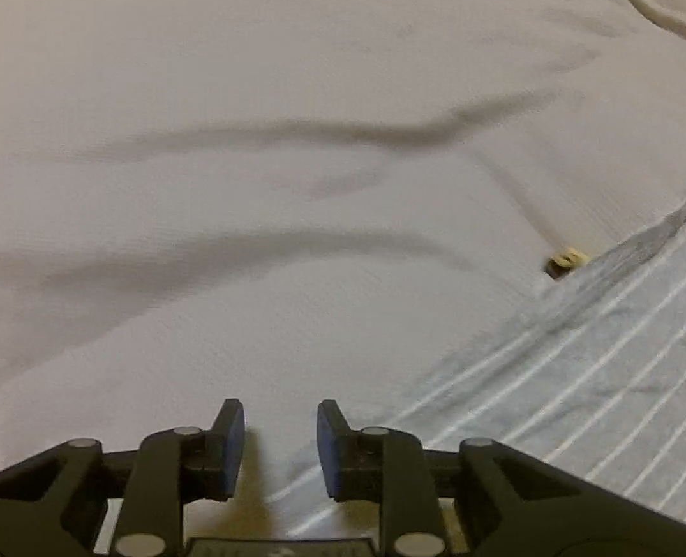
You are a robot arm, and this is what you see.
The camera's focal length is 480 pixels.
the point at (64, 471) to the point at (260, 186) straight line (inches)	7.7
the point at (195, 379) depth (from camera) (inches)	7.7
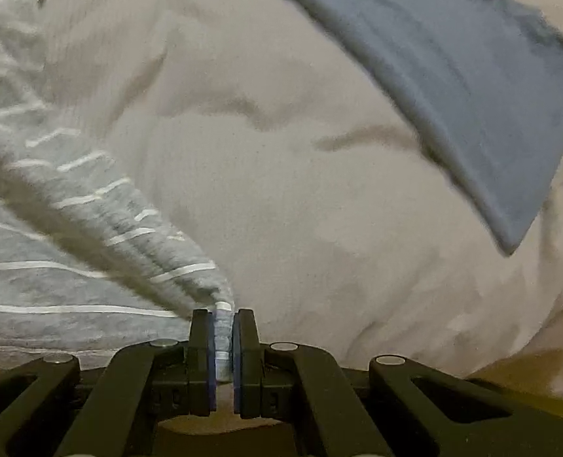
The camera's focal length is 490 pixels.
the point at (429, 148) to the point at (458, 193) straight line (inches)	1.2
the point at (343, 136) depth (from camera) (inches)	9.5
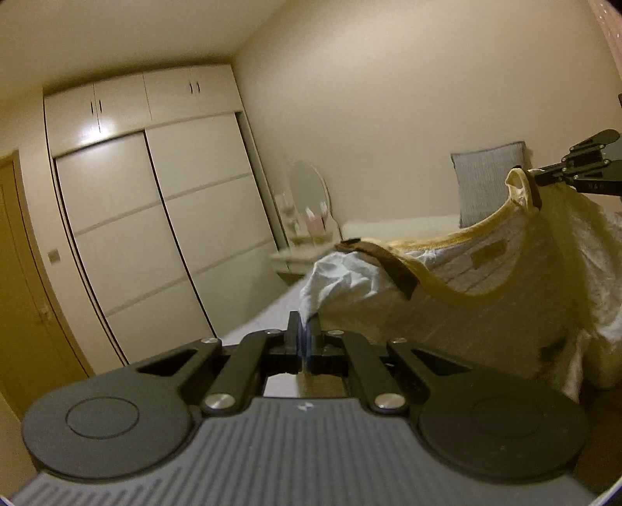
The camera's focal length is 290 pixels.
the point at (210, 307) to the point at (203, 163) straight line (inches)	41.3
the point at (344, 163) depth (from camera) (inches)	68.3
